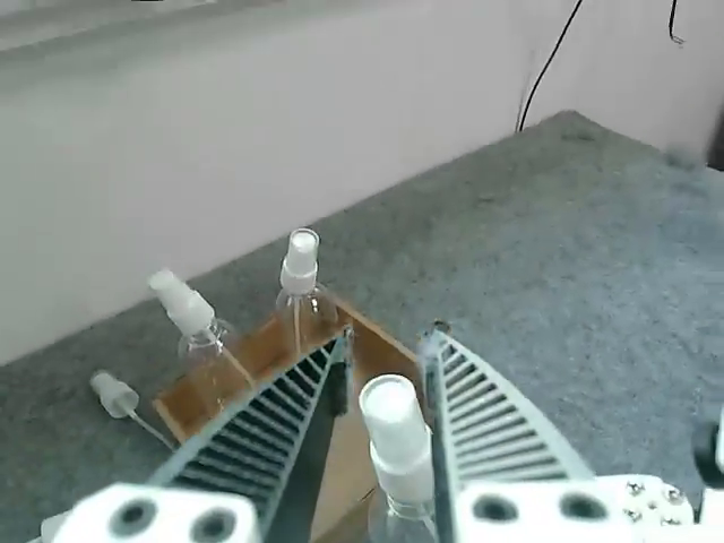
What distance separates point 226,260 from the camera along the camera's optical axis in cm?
51.9

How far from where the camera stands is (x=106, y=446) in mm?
371

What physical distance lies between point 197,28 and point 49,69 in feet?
0.360

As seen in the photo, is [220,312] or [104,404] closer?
[104,404]

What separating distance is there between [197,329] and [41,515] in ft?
0.568

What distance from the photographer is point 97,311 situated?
1.528ft

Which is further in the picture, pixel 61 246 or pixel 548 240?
pixel 548 240

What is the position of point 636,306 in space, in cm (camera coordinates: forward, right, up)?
(43.4, 23.2, -3.0)

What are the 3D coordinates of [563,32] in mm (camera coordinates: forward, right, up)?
(644, 253, 300)

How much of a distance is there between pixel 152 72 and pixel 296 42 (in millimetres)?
127

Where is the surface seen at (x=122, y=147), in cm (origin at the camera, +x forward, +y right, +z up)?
(40.9, -19.1, 9.8)

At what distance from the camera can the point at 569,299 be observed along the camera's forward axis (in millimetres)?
446

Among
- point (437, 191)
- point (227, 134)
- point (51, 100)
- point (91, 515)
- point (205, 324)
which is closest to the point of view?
point (91, 515)

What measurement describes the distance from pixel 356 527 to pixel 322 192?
34.5 centimetres

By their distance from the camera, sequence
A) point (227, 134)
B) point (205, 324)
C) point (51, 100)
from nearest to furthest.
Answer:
1. point (205, 324)
2. point (51, 100)
3. point (227, 134)

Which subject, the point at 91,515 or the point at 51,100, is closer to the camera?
the point at 91,515

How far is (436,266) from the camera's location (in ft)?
1.612

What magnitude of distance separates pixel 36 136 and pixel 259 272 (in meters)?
0.213

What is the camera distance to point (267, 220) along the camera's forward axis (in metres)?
0.525

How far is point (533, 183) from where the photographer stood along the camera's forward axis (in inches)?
23.09

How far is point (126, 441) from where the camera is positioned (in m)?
0.373

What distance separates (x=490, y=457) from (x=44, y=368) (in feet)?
1.483

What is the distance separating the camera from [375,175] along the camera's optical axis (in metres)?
0.580
